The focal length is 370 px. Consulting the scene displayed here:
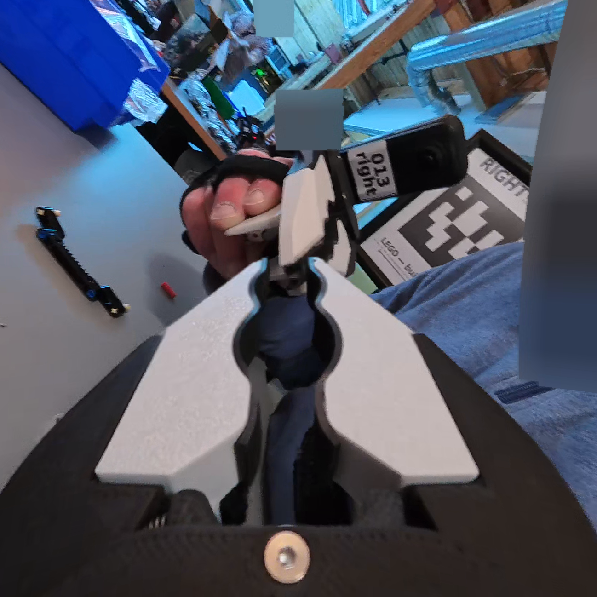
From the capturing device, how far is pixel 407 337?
94 millimetres

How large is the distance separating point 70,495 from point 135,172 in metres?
0.468

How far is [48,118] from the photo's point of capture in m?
0.354

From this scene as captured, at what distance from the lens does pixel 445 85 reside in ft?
16.208

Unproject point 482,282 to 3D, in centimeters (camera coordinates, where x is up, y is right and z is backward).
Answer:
(1.4, 15.9, -32.5)

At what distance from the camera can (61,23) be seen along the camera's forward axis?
0.328m

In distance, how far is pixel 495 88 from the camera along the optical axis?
3994 millimetres

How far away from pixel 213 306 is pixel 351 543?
0.070m

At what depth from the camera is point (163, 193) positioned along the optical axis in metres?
0.490

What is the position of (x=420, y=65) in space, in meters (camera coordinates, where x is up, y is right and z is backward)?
(2.504, 1.310, -4.022)

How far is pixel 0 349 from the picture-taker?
166 millimetres

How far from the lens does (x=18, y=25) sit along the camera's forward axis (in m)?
0.326

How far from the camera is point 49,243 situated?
23.1 centimetres

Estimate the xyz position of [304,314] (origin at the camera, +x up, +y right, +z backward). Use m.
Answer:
(-0.016, 0.006, -0.368)
